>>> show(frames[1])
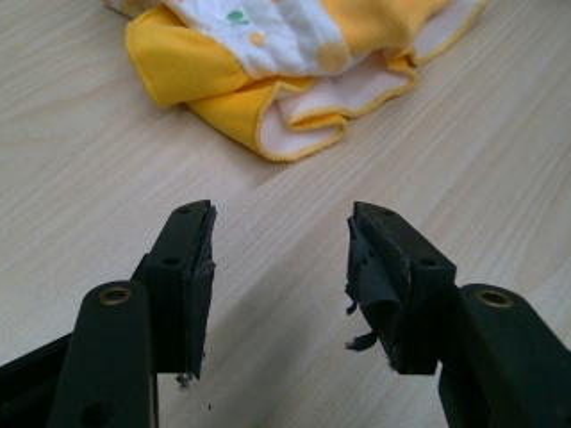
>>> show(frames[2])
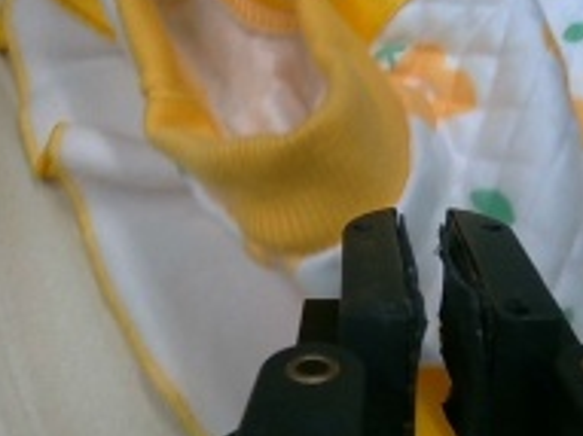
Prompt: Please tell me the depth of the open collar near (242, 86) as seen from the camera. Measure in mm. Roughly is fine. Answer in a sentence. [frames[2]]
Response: That's 160mm.

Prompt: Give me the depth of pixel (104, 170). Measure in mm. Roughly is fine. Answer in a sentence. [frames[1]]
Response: It's roughly 147mm from the lens.

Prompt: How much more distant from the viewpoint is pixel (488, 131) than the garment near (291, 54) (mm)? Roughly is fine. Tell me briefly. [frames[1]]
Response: Close to 32mm.

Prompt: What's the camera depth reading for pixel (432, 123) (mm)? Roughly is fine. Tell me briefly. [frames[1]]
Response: Maybe 181mm.

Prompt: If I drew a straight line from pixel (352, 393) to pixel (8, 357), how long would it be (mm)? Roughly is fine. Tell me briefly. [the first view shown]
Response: roughly 105mm

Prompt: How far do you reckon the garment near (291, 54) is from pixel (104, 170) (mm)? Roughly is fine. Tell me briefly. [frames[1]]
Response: Roughly 86mm in a straight line.

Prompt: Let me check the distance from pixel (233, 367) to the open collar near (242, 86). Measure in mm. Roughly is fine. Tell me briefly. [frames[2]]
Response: About 67mm, straight-line.

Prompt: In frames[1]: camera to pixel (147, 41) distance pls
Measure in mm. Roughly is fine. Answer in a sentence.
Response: The depth is 146mm.

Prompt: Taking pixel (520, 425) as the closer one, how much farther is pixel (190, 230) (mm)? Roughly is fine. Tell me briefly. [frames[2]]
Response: 103mm behind.

